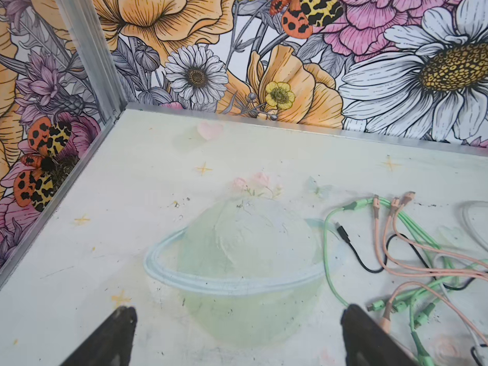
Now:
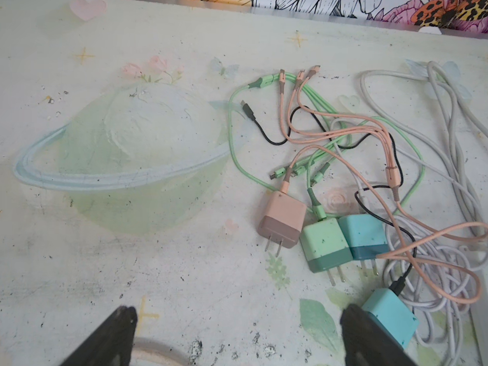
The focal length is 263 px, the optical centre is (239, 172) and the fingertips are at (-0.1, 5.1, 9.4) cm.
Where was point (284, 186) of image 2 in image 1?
[384, 323]
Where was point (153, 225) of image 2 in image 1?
[251, 340]
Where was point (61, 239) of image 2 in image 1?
[172, 336]
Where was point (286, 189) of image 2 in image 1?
[387, 328]
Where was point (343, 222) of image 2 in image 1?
out of view
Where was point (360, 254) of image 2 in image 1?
out of view
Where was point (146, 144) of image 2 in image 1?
[248, 254]
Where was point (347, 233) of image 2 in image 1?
out of view
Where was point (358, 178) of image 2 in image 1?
[473, 330]
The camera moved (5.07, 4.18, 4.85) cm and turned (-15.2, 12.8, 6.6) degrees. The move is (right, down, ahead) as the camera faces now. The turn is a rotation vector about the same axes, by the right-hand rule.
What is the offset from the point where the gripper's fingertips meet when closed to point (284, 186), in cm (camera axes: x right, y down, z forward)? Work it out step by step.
In image 1: (384, 323)
Lens distortion: small, but non-square pixels can throw off triangulation
Depth by eye ≈ 30.3 cm
Right of the camera = (x - centre x) × depth / focal length = (284 - 239) × 30.3 / 263 = 5.2 cm
Down from the camera = (y - centre y) × depth / focal length = (186 - 172) × 30.3 / 263 = 1.6 cm
Offset = (right, down, depth) - fingertips = (5.2, 1.6, 30.3) - (-0.1, 5.1, 9.4) = (5.3, -3.5, 20.9) cm
Between the fingers? no
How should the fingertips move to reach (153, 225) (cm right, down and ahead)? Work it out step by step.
In image 1: (251, 340)
Lens distortion: small
Without the rotation = (251, 340) rotated by (15.2, -12.8, -6.6) degrees = (207, 256)
Parallax in x = 207 - 153 = 54 px
Pixels from centre = 207 - 239 = -32 px
Depth = (focal length × move right - pixels from centre × move ahead) / parallax = (263 × 5.07 - (-32) × 4.85) / 54 = (1333.41 - (-155.2)) / 54 = 1488.61 / 54 = 27.6 cm
Right of the camera ≈ -9.0 cm
Down from the camera ≈ 5.2 cm
Offset = (right, down, depth) - fingertips = (-9.0, 5.2, 27.6) - (-0.1, 5.1, 9.4) = (-8.9, 0.1, 18.2) cm
Between the fingers? no
